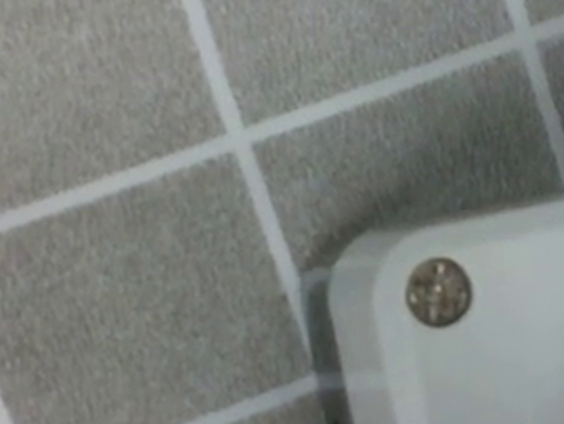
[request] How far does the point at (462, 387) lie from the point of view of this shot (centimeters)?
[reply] 13.2 centimeters.
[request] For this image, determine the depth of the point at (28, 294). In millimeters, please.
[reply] 193 millimeters.
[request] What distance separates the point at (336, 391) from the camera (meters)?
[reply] 0.196 meters.
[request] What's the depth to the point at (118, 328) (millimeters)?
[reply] 194 millimeters.
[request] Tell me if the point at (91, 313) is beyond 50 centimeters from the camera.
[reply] No.
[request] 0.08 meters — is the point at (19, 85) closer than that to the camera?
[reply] No.
